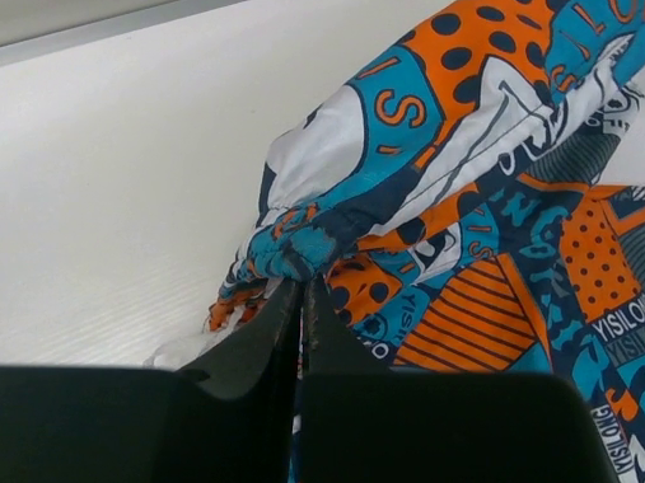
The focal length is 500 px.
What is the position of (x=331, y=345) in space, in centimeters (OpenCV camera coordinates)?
(0.2, 1.9, 9.2)

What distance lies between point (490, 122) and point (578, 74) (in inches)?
2.39

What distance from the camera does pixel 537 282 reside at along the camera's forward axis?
0.398m

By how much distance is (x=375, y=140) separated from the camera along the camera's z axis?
0.185 metres

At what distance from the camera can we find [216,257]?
0.381 meters

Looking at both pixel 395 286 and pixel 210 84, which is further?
pixel 210 84

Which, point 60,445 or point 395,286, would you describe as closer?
point 60,445

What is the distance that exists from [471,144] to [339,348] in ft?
0.417

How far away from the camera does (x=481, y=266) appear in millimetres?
394

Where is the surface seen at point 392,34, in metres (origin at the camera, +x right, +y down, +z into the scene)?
(0.067, -0.198, 0.467)

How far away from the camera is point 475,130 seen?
0.629ft

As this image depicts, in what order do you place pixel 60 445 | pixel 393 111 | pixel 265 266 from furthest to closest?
pixel 393 111
pixel 265 266
pixel 60 445

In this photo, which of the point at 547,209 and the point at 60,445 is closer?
the point at 60,445

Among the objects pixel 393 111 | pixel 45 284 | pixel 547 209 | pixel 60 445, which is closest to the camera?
pixel 60 445

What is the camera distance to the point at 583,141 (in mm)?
429

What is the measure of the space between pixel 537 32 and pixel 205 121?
27.1 cm

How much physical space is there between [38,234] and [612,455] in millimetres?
396

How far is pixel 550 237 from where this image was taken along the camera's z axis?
0.411m

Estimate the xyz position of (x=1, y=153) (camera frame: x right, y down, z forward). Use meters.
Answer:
(-0.239, -0.066, 0.366)

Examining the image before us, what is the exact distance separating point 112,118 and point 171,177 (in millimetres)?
67

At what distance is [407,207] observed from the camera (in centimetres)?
16.8

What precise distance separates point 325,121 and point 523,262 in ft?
0.904

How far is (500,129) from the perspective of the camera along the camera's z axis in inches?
7.72
